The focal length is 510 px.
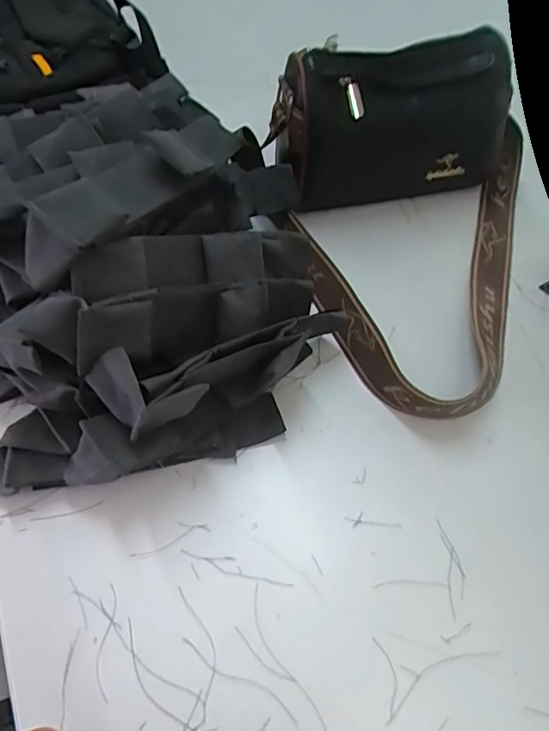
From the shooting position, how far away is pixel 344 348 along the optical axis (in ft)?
1.463

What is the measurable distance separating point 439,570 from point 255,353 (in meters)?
0.189

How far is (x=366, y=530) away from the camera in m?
0.352

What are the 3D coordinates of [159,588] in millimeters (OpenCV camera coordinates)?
(-73, 142, 328)

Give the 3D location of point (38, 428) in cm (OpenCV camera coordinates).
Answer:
(-17.0, 4.6, 37.1)

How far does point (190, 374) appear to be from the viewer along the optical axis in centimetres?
33.2

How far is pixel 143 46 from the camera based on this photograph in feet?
2.276

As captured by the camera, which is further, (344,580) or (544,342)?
(544,342)

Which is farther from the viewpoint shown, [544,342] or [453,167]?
[453,167]

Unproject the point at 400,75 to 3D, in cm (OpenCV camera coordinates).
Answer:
(11.7, -26.9, 47.6)

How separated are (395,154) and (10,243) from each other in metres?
0.378

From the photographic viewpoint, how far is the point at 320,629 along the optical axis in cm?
31.4

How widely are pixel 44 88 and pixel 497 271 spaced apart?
613mm

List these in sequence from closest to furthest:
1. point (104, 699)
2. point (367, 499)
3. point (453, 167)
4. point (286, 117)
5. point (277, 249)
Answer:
1. point (104, 699)
2. point (367, 499)
3. point (277, 249)
4. point (286, 117)
5. point (453, 167)

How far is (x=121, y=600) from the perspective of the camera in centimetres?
32.4

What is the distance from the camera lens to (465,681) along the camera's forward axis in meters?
0.296

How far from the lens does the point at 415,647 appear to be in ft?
1.009

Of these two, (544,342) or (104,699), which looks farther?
(544,342)

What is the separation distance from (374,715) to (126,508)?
20.2 cm

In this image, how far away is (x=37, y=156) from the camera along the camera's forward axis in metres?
0.404

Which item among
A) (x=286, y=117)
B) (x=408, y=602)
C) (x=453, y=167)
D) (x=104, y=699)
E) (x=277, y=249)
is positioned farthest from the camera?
(x=453, y=167)

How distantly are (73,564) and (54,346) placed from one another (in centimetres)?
14.5

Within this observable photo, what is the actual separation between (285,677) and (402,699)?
67 mm
